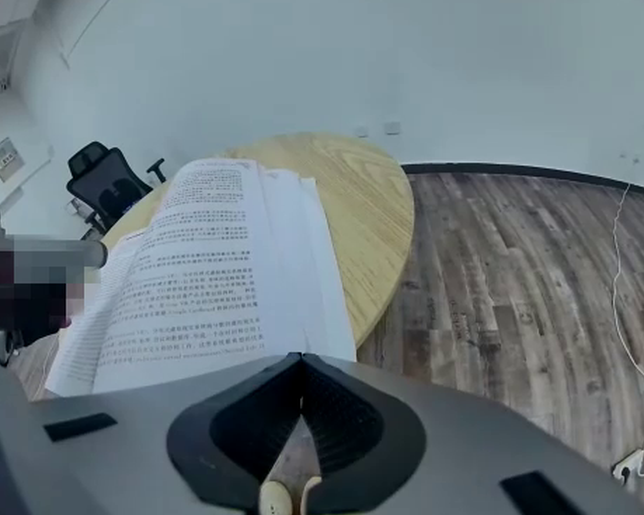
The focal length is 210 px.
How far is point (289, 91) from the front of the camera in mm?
1195

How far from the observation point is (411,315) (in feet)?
2.820

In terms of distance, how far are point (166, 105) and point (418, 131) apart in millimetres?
2005

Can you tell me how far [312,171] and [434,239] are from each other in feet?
3.326

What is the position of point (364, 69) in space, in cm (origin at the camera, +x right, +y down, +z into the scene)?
(28.3, -114.6, 104.0)

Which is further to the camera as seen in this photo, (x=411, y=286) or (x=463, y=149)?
(x=463, y=149)

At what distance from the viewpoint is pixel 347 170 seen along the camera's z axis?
271 mm

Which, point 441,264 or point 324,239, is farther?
point 441,264

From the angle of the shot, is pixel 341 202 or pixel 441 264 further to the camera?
pixel 441 264

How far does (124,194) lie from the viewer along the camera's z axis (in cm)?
119.2

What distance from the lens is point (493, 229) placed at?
1.040 metres

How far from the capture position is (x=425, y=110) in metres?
1.163

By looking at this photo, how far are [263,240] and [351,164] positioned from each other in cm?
18.1

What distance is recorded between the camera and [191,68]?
1.052 metres

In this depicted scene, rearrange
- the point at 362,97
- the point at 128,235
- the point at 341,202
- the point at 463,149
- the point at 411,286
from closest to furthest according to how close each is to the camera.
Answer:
the point at 341,202
the point at 128,235
the point at 411,286
the point at 362,97
the point at 463,149

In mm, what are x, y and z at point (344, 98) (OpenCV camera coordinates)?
(166, -1037, 1199)

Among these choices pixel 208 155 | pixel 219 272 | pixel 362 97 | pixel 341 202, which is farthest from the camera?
pixel 208 155

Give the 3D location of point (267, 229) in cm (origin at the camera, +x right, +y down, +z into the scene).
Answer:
(-4.8, -2.5, 18.2)

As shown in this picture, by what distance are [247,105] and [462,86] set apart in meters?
1.459

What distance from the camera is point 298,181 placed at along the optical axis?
0.818 feet

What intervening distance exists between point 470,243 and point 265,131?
5.111ft

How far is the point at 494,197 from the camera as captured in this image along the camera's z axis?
47.05 inches

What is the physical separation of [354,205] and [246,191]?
4.48 inches
